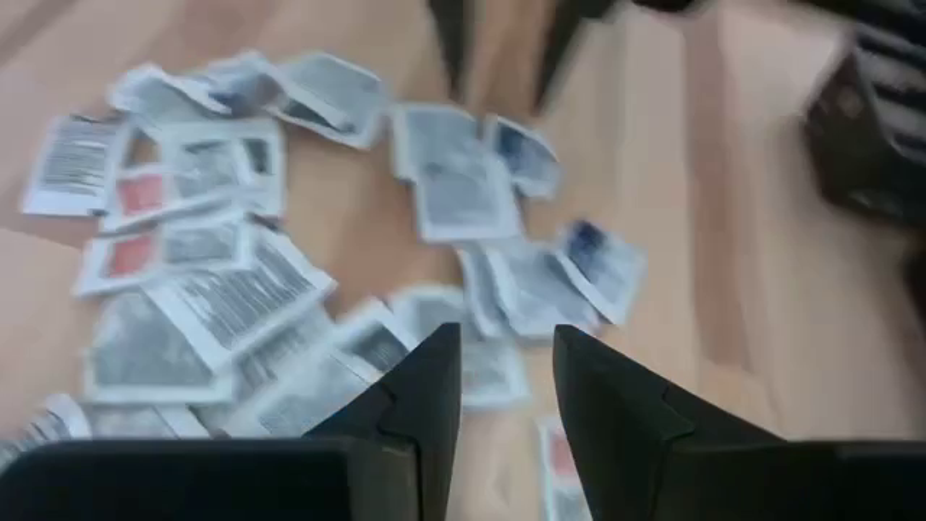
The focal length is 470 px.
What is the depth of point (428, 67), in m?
0.281
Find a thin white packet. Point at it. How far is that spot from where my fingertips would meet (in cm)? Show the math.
Where the fingertips would meet: at (508, 342), depth ~ 10.9 cm
Thin white packet: at (229, 308), depth ~ 17.7 cm
Forward = object depth - fingertip depth = 17.7 - 10.9 = 6.8 cm
Right of the fingertips ~ -9.9 cm
Down from the fingertips ~ -0.1 cm
Straight-line distance = sqrt(forward**2 + right**2 + down**2) = sqrt(6.8**2 + (-9.9)**2 + (-0.1)**2) = 12.0 cm
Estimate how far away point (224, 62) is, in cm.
24.6
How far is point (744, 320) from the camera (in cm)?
23.7
